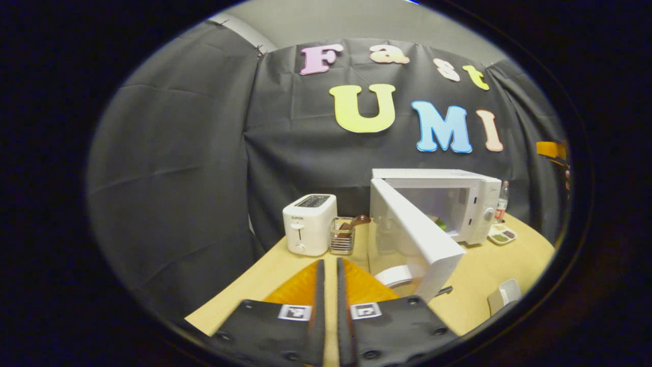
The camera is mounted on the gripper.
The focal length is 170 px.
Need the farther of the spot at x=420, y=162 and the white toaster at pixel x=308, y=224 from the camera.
The spot at x=420, y=162 is the more distant one.
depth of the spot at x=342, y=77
I'd estimate 736 mm.
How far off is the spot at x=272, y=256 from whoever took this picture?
494 mm, roughly.
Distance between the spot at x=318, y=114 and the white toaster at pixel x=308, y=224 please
Around 620 mm.
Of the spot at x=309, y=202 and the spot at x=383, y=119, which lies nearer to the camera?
It's the spot at x=309, y=202.
